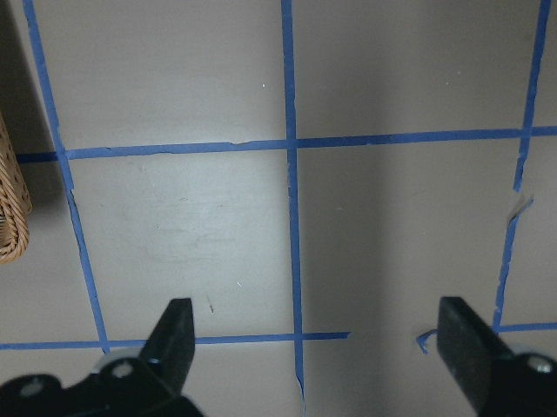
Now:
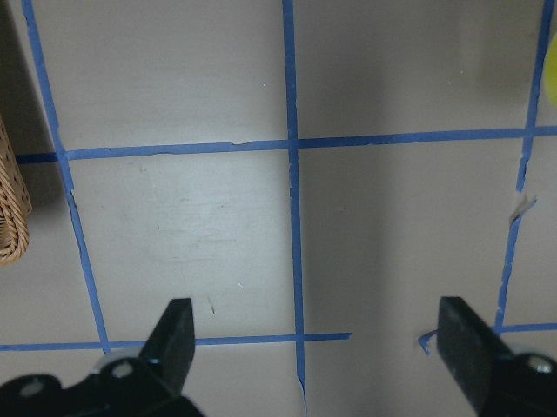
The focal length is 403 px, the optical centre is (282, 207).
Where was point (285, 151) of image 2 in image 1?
[284, 151]
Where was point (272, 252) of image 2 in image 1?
[271, 251]
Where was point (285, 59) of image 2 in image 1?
[284, 59]
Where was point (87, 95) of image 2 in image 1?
[87, 95]
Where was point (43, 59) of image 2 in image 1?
[44, 59]
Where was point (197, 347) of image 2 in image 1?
[197, 346]
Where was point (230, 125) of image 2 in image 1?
[229, 125]
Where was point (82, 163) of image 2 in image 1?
[82, 163]
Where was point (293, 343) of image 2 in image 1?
[292, 342]
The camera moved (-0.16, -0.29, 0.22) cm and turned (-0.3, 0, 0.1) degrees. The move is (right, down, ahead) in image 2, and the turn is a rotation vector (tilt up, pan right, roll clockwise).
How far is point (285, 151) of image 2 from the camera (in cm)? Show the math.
Match in image 1: (284, 151)
Lens distortion: small
Without the rotation = (284, 151) rotated by (0.3, 0, -0.1) degrees = (284, 149)
Shift in y = 149 - 151 = -2 px, too small to triangulate
Depth ≈ 41.1 cm
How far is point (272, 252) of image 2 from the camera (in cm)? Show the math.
Match in image 1: (271, 251)
Lens distortion: small
Without the rotation = (271, 251) rotated by (0.3, 0, -0.1) degrees = (271, 249)
Shift in y = 249 - 252 = -3 px, too small to triangulate
Depth ≈ 44.1 cm
